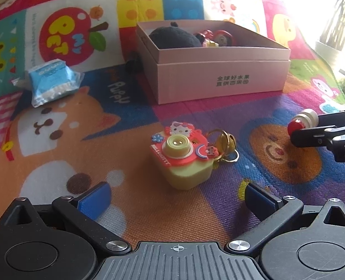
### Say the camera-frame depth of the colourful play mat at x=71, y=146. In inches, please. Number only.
7.5

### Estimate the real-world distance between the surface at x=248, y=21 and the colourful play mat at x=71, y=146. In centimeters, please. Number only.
50.8

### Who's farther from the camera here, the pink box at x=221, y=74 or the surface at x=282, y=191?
pink box at x=221, y=74

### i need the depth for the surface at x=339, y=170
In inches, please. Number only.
6.4

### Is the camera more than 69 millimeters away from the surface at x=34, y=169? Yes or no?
yes

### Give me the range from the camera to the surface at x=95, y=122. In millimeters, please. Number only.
221

